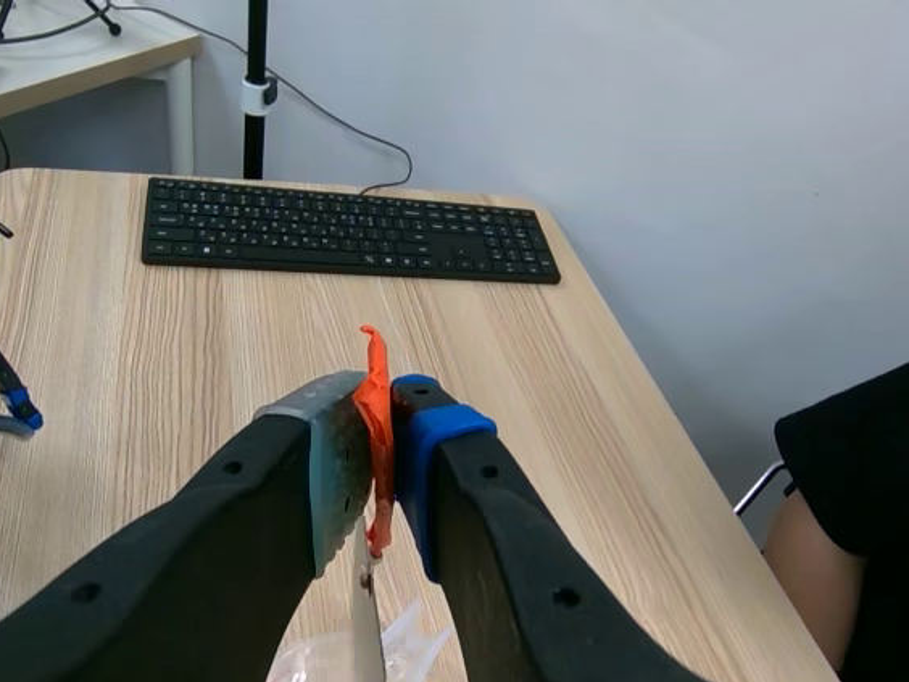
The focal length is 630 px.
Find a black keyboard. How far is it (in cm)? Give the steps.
Position in the image: (200, 224)
Edge pixels: (145, 220), (550, 251)
Span in pixels = sqrt((550 - 145)**2 + (251 - 220)**2) = 406 px
Real span ~ 41.2 cm
Distance from the camera = focal length * real span / span in pixels = 630 * 41.2 / 406 = 63.9 cm
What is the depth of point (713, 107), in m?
0.65
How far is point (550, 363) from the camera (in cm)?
60.3
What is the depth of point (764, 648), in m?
0.45
